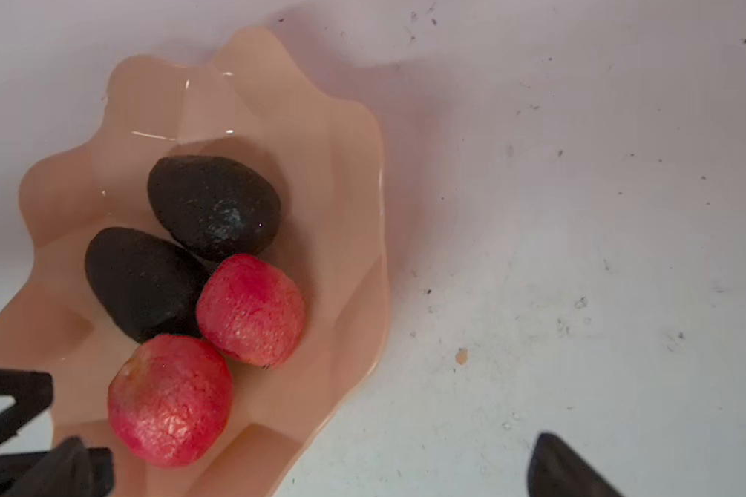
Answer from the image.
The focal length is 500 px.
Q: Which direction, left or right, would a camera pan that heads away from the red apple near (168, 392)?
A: right
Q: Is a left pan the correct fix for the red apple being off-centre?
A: yes
